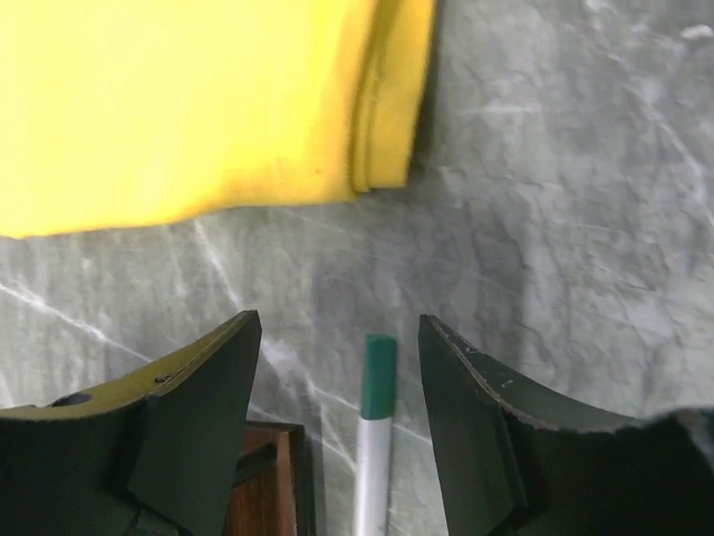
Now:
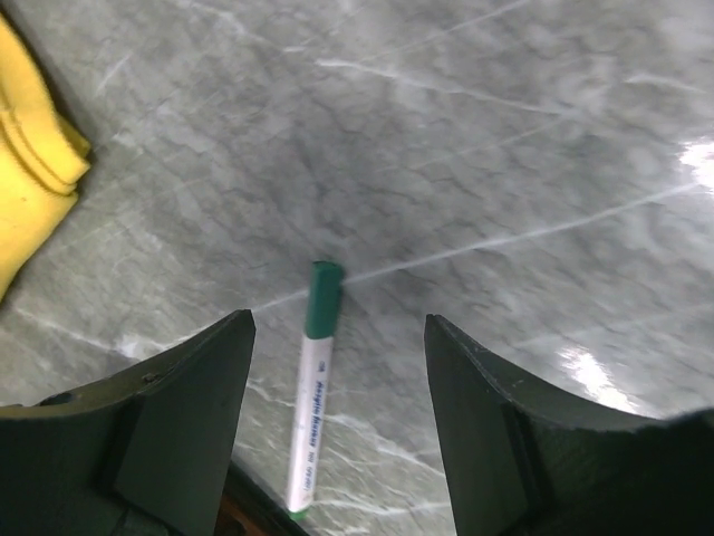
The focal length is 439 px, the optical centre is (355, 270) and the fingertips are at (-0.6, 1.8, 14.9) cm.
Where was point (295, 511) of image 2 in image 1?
out of view
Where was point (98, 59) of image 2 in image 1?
[493, 85]
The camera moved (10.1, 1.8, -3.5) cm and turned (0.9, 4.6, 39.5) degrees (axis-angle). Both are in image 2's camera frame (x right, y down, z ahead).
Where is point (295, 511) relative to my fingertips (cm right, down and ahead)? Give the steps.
Same point in image 1: out of view, so can't triangulate
Estimated depth ≈ 20.1 cm
Right of the camera ≈ -2.8 cm
Down from the camera ≈ 11.2 cm
Offset = (right, down, depth) − fingertips = (-2.8, 11.2, 20.1) − (-0.6, 1.8, 14.9) = (-2.2, 9.4, 5.2) cm
If I closed now, would that point be between the fingertips? no
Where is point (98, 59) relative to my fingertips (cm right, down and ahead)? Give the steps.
Same point in image 1: (493, 85)
Lens distortion: small
Corrected for the turn = (493, 85) rotated by (-0.9, -4.6, -39.5) degrees = (314, 61)
Disparity in x = 314 − 98 = 216 px
Pixels from centre = 314 − 355 = -41 px
Depth = (focal length × move right − pixels from centre × move ahead) ÷ disparity = (439 × 10.1 − (-41) × (-3.5)) ÷ 216 = (4433.9 − 143.5) ÷ 216 = 4290.4 ÷ 216 = 19.9 cm
Right of the camera ≈ -11.8 cm
Down from the camera ≈ -9.7 cm
Offset = (right, down, depth) − fingertips = (-11.8, -9.7, 19.9) − (-0.6, 1.8, 14.9) = (-11.2, -11.5, 5.0) cm
If I closed now, would that point be between the fingertips? no
